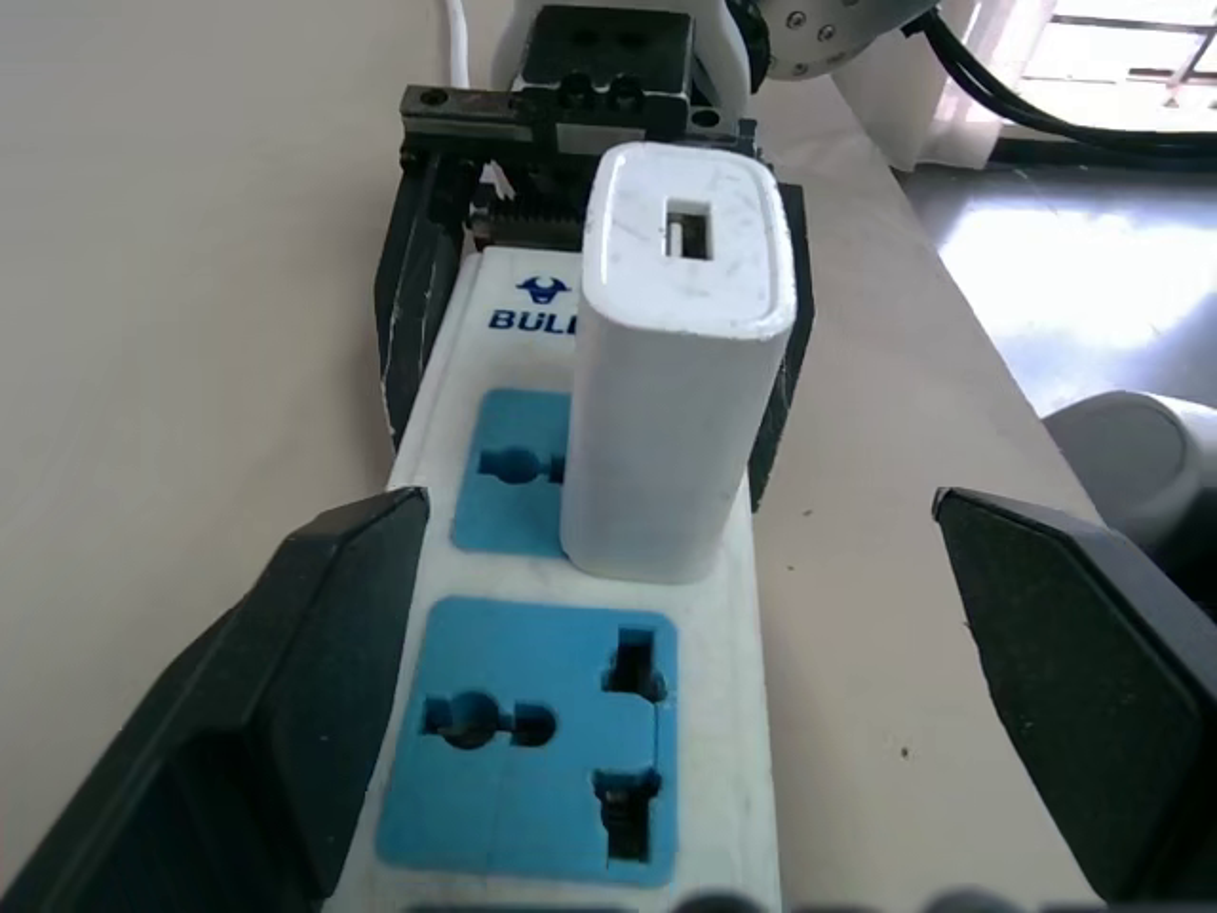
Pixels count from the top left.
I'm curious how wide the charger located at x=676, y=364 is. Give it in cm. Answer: 2.1 centimeters
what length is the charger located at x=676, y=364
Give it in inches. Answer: 2.3 inches
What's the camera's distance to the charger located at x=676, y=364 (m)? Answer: 0.077 meters
